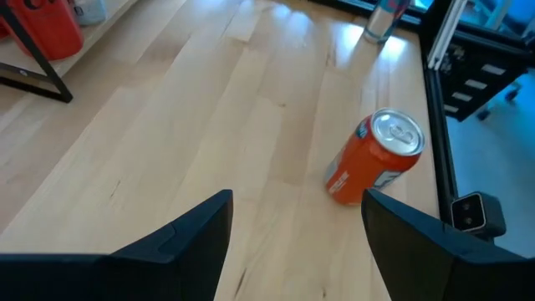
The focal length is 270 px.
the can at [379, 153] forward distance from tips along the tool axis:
14 centimeters
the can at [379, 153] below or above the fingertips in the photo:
above
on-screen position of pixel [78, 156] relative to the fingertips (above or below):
above
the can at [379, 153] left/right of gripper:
right
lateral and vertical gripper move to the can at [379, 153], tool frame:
right: 9 centimeters, then down: 3 centimeters
